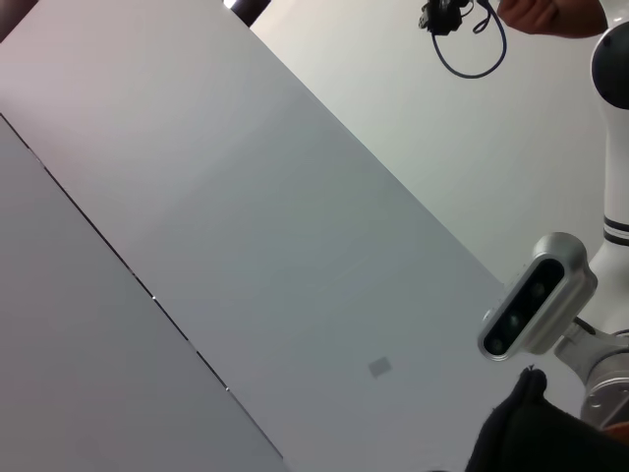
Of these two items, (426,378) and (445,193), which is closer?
(426,378)

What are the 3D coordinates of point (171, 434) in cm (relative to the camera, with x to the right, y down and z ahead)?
(-17.2, 24.7, 76.1)

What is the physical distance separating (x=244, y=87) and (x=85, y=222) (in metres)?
0.34

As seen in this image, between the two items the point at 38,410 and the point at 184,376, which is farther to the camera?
the point at 184,376

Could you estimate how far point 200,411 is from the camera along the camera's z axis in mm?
830

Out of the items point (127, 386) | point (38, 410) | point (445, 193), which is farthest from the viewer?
point (445, 193)

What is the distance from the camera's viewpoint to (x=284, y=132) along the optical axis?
912 mm

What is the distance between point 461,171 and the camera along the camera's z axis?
1.84 m

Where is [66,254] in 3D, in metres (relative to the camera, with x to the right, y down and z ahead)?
(-0.358, 0.023, 0.894)

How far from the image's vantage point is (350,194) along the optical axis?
873 millimetres

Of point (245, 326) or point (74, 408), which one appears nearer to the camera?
point (74, 408)

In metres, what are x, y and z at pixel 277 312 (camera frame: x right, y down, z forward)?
(-0.045, 0.109, 0.885)

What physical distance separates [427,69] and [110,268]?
1.33 m

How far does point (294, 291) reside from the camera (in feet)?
2.89

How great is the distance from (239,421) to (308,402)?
0.10 meters

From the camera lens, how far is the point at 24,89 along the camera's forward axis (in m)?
1.05

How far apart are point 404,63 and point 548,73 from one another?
436 millimetres

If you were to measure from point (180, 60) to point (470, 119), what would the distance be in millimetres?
1117

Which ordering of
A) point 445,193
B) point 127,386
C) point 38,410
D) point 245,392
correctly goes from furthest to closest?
point 445,193 → point 245,392 → point 127,386 → point 38,410

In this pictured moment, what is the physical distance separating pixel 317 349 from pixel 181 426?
0.21 meters

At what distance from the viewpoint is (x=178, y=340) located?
0.90 m

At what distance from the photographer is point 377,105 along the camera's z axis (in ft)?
6.38

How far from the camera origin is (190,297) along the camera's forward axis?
3.036 ft
